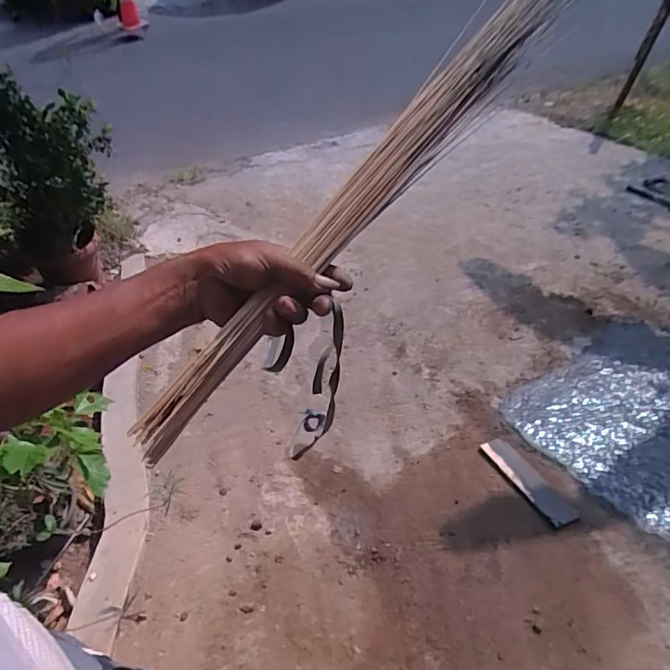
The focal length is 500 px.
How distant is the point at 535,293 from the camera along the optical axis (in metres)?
2.376

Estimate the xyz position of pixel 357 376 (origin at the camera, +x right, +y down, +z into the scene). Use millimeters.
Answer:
(84, 177, 2035)

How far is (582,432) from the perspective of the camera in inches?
68.62

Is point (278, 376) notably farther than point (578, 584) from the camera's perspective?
Yes

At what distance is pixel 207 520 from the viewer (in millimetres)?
1499

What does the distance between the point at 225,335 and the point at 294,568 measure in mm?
1159

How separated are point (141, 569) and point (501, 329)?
1.674 m

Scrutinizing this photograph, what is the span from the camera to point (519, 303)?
2.338 m

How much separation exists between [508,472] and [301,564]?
0.730 m

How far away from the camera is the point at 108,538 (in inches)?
55.10

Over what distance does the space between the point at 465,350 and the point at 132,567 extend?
1483mm

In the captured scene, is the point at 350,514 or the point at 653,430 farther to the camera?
the point at 653,430

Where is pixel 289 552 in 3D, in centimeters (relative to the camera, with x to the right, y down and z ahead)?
(-13.8, 65.3, 142.1)

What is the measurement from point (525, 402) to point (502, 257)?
3.240ft

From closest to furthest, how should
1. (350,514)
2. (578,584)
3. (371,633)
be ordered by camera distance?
(371,633), (578,584), (350,514)

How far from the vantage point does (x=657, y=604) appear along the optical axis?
129.3cm

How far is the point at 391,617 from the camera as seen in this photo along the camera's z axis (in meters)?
1.242

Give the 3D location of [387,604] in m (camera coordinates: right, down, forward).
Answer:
(0.137, 0.718, 1.273)

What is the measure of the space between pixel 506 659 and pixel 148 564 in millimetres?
987

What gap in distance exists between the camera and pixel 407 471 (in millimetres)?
1639

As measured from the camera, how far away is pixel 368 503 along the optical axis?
155.1 centimetres

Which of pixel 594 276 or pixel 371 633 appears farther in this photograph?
pixel 594 276

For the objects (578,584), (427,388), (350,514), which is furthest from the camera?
(427,388)
